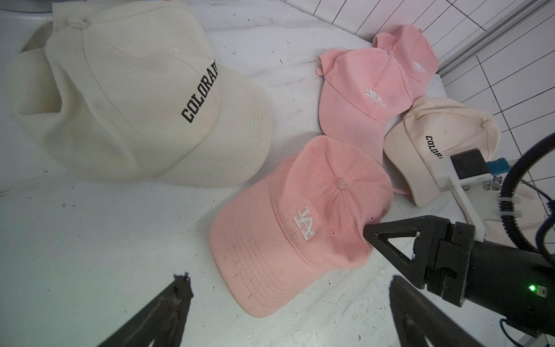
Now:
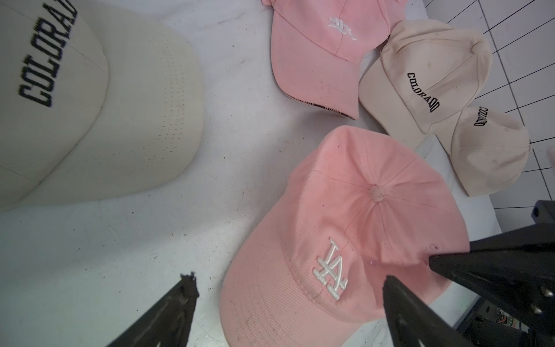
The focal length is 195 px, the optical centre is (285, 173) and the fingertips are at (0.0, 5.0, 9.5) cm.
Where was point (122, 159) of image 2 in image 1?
[217, 162]
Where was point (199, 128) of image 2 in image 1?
[266, 151]
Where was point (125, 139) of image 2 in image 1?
[221, 149]
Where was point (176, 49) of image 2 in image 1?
[259, 97]
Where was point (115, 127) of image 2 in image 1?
[217, 140]
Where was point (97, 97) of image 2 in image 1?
[213, 121]
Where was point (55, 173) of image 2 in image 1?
[178, 163]
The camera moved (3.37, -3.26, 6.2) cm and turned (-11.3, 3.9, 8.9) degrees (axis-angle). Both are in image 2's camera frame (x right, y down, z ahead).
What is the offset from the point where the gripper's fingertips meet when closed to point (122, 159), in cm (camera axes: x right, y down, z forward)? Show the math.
Match in image 1: (217, 162)
Lens distortion: small
Corrected for the turn = (217, 162) rotated by (11.3, -3.9, -8.9) degrees = (196, 134)
Shift in x = 196 - 122 = 74 px
Pixels from centre = 196 - 285 = -89 px
Depth = (focal length * move right - pixels from centre * move ahead) / shift = (195 * 3.37 - (-89) * 6.2) / 74 = (657.15 - (-551.8)) / 74 = 1208.95 / 74 = 16.3 cm
Right of the camera = (x - centre x) * depth / focal length = (122 - 285) * 16.3 / 195 = -13.6 cm
Down from the camera = (y - centre y) * depth / focal length = (159 - 173) * 16.3 / 195 = -1.2 cm
From the fingertips = (right, down, depth) - fingertips = (-13.6, -1.2, 16.3) - (0.0, 5.0, 9.5) = (-13.6, -6.2, 6.8) cm
Between the fingers? no
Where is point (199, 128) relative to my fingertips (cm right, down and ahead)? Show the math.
Match in image 1: (266, 151)
Lens distortion: small
Corrected for the turn = (266, 151) rotated by (11.3, -3.9, -8.9) degrees = (245, 115)
Shift in x = 245 - 199 = 46 px
Pixels from centre = 245 - 285 = -40 px
Depth = (focal length * move right - pixels from centre * move ahead) / shift = (195 * 3.37 - (-40) * 6.2) / 46 = (657.15 - (-248)) / 46 = 905.15 / 46 = 19.7 cm
Right of the camera: about -8.7 cm
Down from the camera: about -4.3 cm
From the fingertips = (right, down, depth) - fingertips = (-8.7, -4.3, 19.7) - (0.0, 5.0, 9.5) = (-8.7, -9.3, 10.2) cm
Between the fingers? no
